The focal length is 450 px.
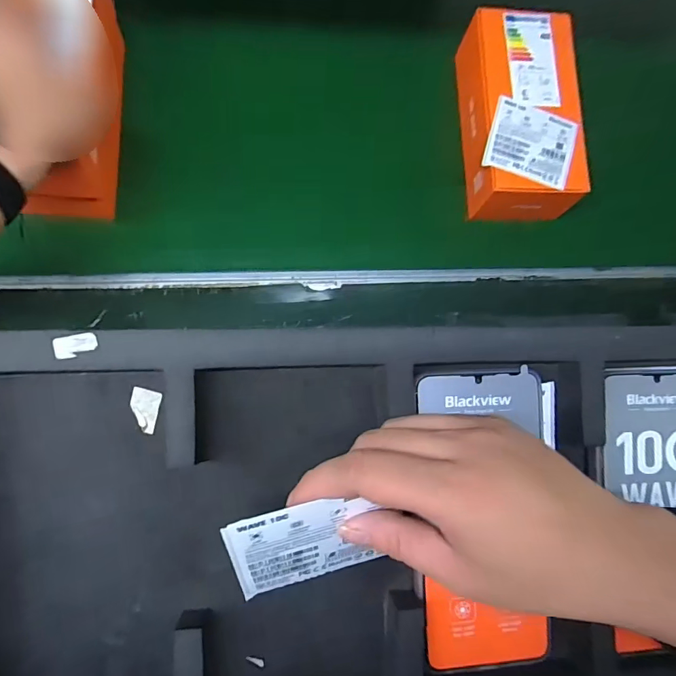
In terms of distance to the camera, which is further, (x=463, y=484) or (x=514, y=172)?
(x=514, y=172)

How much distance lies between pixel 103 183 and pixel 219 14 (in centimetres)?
43.9

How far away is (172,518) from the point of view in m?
0.232

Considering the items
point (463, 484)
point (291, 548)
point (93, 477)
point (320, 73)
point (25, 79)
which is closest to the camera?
point (463, 484)

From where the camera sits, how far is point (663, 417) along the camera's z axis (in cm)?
26.8

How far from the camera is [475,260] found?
2.709 feet

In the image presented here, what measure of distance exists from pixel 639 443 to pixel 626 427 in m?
0.014

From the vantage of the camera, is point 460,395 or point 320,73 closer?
point 460,395

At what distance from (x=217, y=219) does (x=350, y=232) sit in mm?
227

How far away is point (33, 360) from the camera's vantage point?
0.216 meters

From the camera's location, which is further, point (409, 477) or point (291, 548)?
point (291, 548)

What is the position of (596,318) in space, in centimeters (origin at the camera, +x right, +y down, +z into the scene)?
(28.4, -1.7, 50.1)

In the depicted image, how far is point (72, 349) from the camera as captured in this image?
217 millimetres

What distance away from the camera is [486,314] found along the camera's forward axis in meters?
0.475

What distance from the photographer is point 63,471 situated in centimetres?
22.7

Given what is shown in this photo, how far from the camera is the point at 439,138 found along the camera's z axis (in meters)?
0.626

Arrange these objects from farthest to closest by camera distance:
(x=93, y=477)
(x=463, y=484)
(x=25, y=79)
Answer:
1. (x=25, y=79)
2. (x=93, y=477)
3. (x=463, y=484)

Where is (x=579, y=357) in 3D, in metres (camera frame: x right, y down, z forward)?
(0.140, 0.014, 0.262)

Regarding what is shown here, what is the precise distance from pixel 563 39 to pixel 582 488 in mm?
499

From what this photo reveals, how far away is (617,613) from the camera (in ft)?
0.528

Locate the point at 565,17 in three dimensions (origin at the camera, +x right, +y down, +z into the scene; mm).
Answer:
(230, -318, 507)

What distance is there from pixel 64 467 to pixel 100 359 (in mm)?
65

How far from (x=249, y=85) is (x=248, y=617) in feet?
2.390
